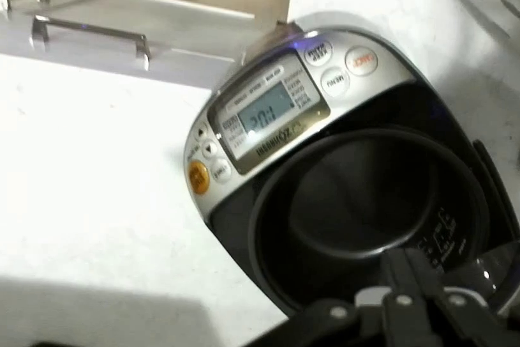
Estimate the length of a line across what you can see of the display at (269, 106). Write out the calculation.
Physical span: about 4.2 cm
Endpoints: (243, 126), (288, 93)
Span in pixels = sqrt((288 - 243)^2 + (126 - 93)^2) = 56 px
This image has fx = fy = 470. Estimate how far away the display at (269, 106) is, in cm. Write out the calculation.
Distance = focal length * physical span / span in pixels = 470 * 4.2 / 56 = 35.2 cm
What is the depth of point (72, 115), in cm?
51.3
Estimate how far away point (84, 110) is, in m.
0.511
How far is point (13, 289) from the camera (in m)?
0.624
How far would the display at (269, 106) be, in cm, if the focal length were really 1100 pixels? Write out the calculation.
Distance = focal length * physical span / span in pixels = 1100 * 4.2 / 56 = 82.5 cm
